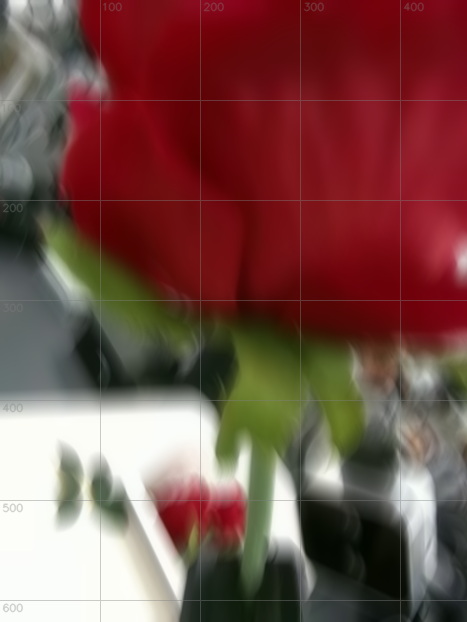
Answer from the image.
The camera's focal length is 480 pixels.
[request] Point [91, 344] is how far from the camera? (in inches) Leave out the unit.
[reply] 91.8
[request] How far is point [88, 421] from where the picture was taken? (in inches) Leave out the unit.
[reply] 29.3
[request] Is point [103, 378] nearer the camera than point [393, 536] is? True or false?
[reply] false
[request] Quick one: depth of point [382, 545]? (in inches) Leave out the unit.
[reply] 5.7
